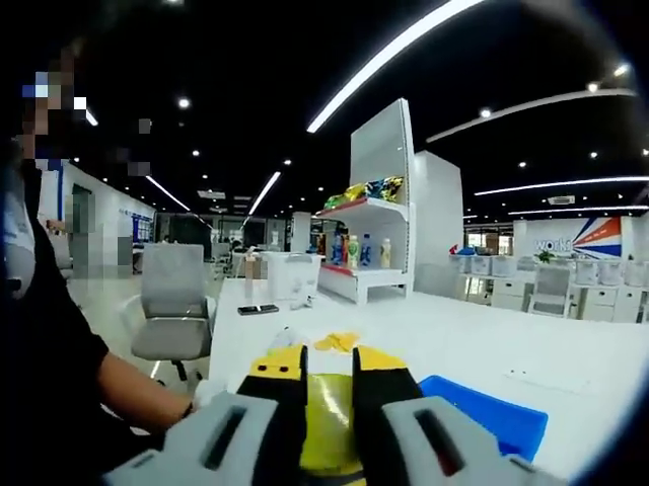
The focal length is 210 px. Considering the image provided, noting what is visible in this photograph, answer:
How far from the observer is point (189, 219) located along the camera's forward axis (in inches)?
213.52

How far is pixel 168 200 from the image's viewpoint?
16.789 feet

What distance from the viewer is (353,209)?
1.22 metres

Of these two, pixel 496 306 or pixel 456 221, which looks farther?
pixel 456 221

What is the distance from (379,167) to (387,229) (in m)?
0.48

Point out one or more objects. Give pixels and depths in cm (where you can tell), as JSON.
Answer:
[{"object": "blue box", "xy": [487, 415]}, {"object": "long white table", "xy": [487, 344], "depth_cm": 47.9}, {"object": "grey chair", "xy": [172, 314], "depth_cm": 107.5}]

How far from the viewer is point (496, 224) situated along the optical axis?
210.04 inches

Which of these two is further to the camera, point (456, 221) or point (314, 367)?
point (456, 221)

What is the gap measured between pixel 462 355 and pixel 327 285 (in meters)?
0.98

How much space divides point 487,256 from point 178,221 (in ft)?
24.18

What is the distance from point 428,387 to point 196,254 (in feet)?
4.80

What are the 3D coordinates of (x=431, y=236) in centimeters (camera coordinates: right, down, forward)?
(134.5, -9.8, 278.6)

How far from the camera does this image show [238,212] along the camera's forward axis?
6008 mm

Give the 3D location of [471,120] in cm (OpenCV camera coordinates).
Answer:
(178.3, -161.3, 205.0)

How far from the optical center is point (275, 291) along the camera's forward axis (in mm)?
1028

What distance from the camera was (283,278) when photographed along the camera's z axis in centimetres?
103.7

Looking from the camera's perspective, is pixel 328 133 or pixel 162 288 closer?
pixel 162 288

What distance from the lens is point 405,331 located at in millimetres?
664
